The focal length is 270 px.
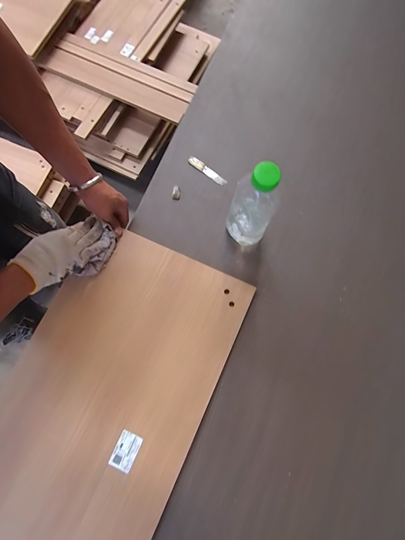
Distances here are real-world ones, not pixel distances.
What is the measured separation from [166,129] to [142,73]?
20.7 centimetres

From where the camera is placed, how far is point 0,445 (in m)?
0.493

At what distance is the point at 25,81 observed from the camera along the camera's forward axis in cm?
38.8

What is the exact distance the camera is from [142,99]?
1.029m

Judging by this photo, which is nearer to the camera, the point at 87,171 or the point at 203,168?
the point at 87,171

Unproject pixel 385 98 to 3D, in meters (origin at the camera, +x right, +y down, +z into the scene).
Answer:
(0.497, -0.467, 0.733)

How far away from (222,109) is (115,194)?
0.359 meters

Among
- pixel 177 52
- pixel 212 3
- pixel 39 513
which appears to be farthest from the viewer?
pixel 212 3

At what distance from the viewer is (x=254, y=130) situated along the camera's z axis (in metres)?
0.629

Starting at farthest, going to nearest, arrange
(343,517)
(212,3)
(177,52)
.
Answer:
(212,3)
(177,52)
(343,517)

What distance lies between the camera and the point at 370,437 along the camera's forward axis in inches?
22.97

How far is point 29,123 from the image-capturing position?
42.4 cm

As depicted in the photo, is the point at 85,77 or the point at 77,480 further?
the point at 85,77

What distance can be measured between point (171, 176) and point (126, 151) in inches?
24.75

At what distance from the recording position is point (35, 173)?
40.29 inches

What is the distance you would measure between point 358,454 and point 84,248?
0.723 m

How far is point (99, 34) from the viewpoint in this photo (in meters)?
1.088

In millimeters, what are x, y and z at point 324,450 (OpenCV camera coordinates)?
(268, 396, 589)

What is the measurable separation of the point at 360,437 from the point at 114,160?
1.203m

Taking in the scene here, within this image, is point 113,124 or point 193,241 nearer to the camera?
point 193,241

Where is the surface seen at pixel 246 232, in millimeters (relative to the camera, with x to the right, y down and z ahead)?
(87, -75, 533)

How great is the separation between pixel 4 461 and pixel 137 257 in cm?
44.1

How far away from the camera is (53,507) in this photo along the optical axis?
1.564 ft
